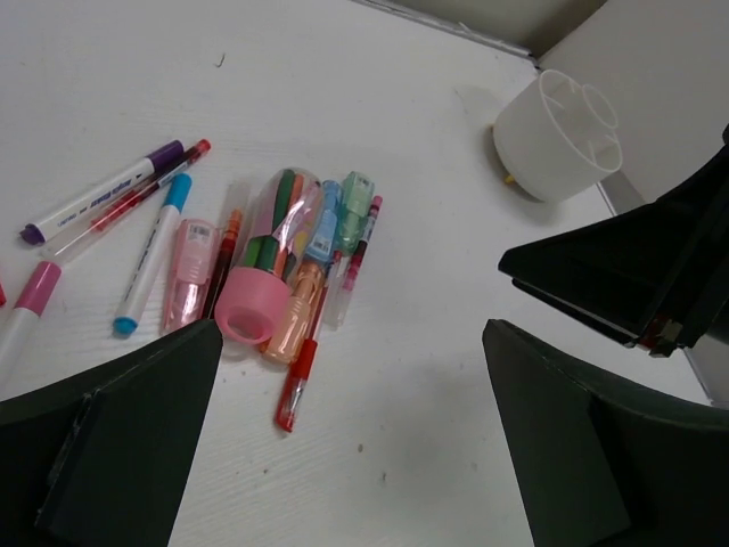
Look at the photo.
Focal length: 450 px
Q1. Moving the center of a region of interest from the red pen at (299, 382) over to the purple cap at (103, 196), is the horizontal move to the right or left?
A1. left

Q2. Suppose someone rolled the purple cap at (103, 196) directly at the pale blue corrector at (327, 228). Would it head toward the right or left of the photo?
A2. right

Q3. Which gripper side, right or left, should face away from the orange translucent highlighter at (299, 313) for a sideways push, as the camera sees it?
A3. right

